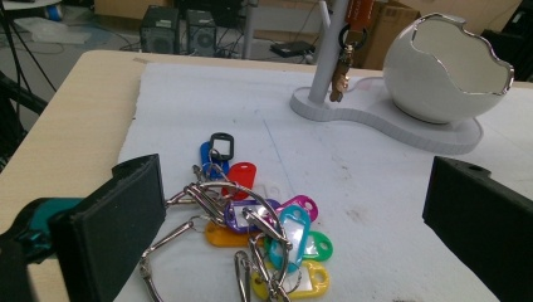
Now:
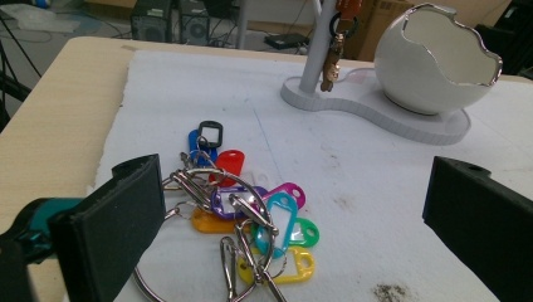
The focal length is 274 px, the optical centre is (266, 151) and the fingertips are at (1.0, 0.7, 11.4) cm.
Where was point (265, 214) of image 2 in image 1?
[278, 228]
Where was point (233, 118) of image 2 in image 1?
[243, 130]
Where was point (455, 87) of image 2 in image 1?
[467, 96]
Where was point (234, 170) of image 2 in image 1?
[246, 183]
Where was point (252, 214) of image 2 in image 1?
[265, 227]
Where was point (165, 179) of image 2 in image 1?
[177, 191]
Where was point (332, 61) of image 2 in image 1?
[341, 71]
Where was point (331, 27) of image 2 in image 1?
[340, 38]
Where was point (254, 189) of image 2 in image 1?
[266, 202]
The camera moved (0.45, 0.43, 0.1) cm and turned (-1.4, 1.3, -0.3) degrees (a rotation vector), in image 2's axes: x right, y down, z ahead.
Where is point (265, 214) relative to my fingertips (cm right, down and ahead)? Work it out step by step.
In image 1: (278, 228)
Lens distortion: small
Corrected for the turn = (278, 228) rotated by (1.4, -1.3, 0.3) degrees = (271, 221)
Disparity in y = 221 - 214 = 7 px, too small to triangulate
Estimated depth ≈ 18.0 cm
Right of the camera = (x - centre x) · depth / focal length = (265 - 266) · 18.0 / 274 = -0.1 cm
Down from the camera = (y - centre y) · depth / focal length = (214 - 151) · 18.0 / 274 = 4.1 cm
From the fingertips = (right, down, depth) - fingertips = (-0.1, 4.1, 18.0) - (1.0, 0.7, 11.4) = (-1.1, 3.4, 6.6) cm
Would the fingertips close on that exact spot? no
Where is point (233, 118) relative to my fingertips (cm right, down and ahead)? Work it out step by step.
In image 1: (243, 130)
Lens distortion: small
Corrected for the turn = (243, 130) rotated by (1.4, -1.3, 0.3) degrees = (237, 123)
Disparity in y = 123 - 118 = 5 px, too small to triangulate
Estimated depth ≈ 27.9 cm
Right of the camera = (x - centre x) · depth / focal length = (233 - 266) · 27.9 / 274 = -3.4 cm
Down from the camera = (y - centre y) · depth / focal length = (118 - 151) · 27.9 / 274 = -3.4 cm
From the fingertips = (right, down, depth) - fingertips = (-3.4, -3.4, 27.9) - (1.0, 0.7, 11.4) = (-4.4, -4.1, 16.5) cm
Would the fingertips close on that exact spot? no
